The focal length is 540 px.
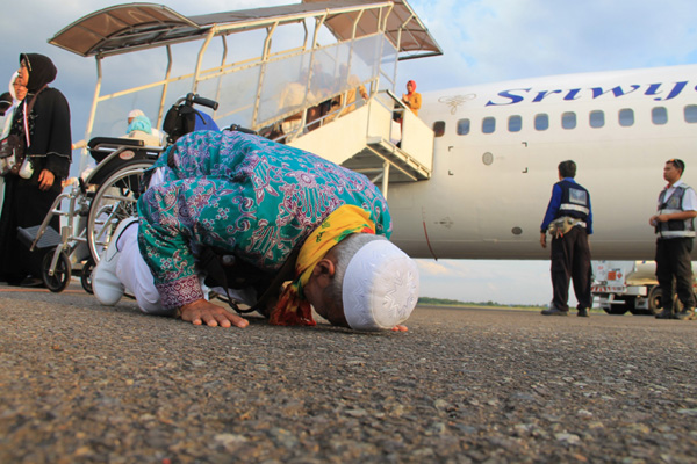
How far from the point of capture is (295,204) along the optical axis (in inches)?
71.3

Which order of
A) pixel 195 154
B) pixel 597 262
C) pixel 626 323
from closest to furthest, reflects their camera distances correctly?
pixel 195 154
pixel 626 323
pixel 597 262

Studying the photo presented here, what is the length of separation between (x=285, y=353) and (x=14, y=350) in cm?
59

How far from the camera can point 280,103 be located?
20.9 feet

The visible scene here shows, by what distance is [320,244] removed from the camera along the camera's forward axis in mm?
1820

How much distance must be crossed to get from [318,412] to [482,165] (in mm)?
7684

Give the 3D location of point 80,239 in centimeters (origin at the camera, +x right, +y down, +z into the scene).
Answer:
(-179, 5, 363)

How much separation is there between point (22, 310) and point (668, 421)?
2100mm

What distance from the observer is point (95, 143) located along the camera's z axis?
398 centimetres

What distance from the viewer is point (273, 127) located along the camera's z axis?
7.06 m

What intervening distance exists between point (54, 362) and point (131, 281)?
128 centimetres

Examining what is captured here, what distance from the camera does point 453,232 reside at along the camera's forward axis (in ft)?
27.4

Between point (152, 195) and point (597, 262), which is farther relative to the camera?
point (597, 262)

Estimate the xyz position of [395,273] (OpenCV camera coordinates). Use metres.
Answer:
(0.15, 0.13, 1.70)

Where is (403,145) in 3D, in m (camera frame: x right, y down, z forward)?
(0.79, -1.24, 7.80)

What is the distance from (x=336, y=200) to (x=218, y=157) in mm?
486

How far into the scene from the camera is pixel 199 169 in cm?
214

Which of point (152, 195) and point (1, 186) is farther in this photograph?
point (1, 186)

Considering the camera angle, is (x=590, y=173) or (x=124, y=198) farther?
(x=590, y=173)

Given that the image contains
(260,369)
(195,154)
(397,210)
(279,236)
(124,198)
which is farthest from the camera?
(397,210)

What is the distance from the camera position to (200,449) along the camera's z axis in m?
0.61

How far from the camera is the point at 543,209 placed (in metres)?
7.75

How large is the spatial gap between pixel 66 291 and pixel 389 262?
11.3 ft
